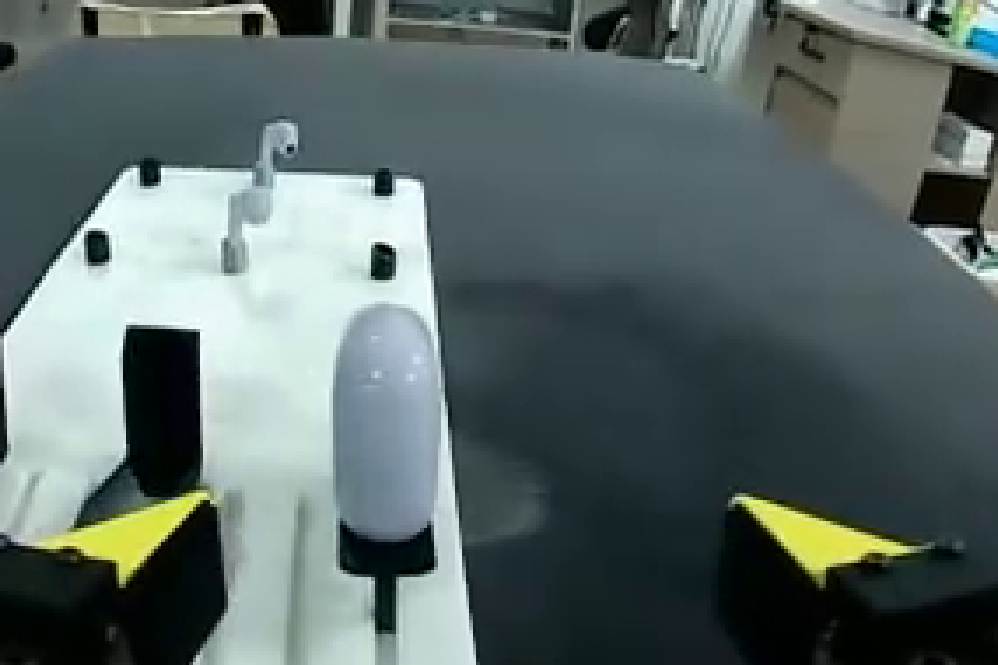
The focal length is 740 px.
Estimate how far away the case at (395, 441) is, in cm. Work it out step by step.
Real size ≈ 2.2 cm
Endpoints: (334, 441), (439, 441)
Size in the image = 439 - 334 = 105 px
Depth = focal length × real size / size in the image = 740 × 2.2 / 105 = 15.5 cm
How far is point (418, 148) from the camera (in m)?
0.442
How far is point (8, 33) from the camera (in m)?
2.515
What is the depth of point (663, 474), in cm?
21.7
